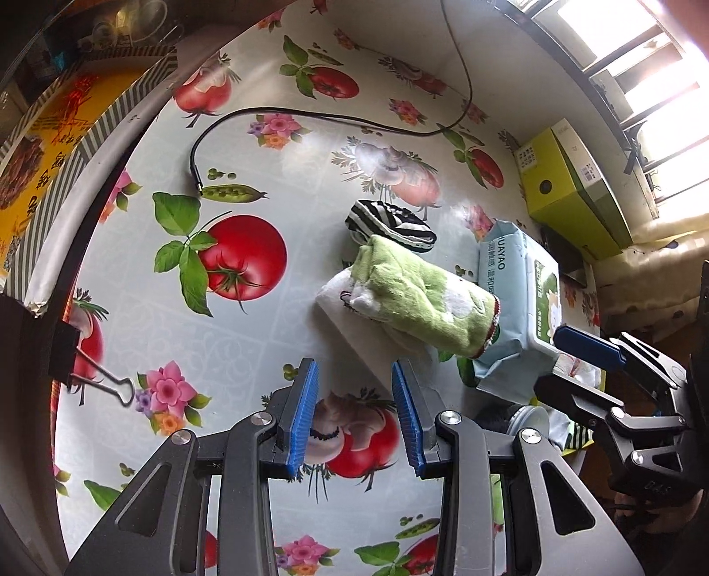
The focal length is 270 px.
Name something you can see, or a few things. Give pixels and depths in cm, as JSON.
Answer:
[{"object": "white folded cloth", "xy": [337, 297], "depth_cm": 19.6}, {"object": "fruit-patterned oilcloth bench", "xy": [248, 319], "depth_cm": 18.6}, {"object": "pale blue wipes pack", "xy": [523, 301], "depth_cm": 21.0}, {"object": "black-and-white striped rolled sock", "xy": [390, 226], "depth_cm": 21.2}]

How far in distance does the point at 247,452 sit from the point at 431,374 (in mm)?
196

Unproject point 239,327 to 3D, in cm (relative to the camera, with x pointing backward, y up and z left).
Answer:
(-18.3, -2.1, 8.1)

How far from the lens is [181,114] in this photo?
169mm

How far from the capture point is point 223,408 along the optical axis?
16.7 centimetres

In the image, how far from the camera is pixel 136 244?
0.16 m

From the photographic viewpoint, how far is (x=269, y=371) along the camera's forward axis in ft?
0.60

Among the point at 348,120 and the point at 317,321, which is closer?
the point at 317,321

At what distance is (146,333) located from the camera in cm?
15.6

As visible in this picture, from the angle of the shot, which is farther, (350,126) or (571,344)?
(350,126)

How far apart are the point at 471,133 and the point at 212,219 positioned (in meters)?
0.39

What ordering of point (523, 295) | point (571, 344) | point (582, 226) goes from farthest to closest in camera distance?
point (582, 226) > point (523, 295) > point (571, 344)

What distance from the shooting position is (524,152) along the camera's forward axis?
14.27 inches

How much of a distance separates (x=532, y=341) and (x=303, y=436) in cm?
20.7

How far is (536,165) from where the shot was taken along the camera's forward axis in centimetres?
33.7

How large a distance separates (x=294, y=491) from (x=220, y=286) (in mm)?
167

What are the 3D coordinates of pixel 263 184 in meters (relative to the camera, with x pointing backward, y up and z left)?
(-0.209, 0.095, 0.075)

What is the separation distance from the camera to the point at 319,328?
203 mm
